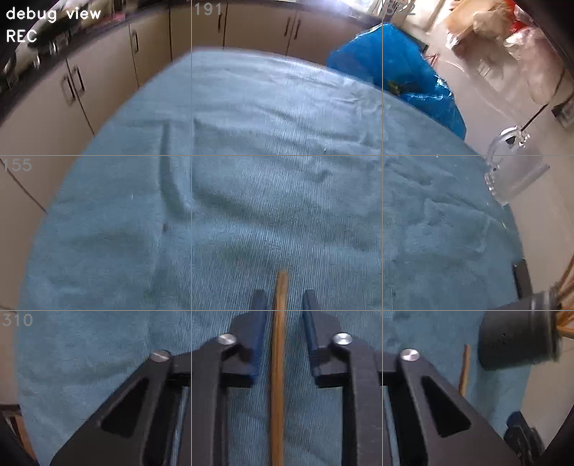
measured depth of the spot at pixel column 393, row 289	15.0 cm
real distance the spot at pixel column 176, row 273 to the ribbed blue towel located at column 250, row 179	8.8 cm
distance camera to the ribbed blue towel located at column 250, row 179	16.3 cm
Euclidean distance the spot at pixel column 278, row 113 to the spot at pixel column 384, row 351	23.7 cm
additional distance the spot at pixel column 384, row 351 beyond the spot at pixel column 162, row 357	6.4 cm
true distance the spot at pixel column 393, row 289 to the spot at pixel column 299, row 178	11.5 cm
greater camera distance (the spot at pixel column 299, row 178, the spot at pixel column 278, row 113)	the spot at pixel column 278, row 113
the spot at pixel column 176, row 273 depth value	12.4 cm
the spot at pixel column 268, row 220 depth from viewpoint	15.1 cm
